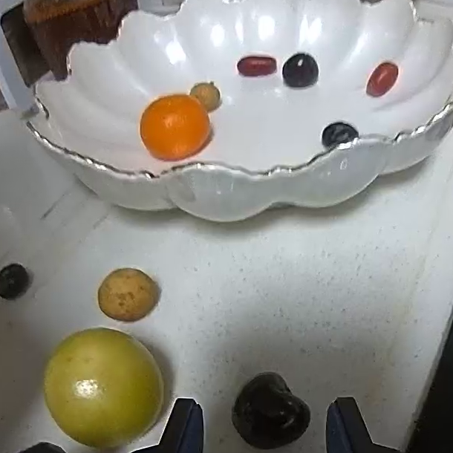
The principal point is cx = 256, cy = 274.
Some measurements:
<question>Compute the position of the blueberry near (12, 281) relative to the camera in cm. Axis convention: x right, y down, z forward.</question>
<answer>(-14.2, -0.3, 23.2)</answer>
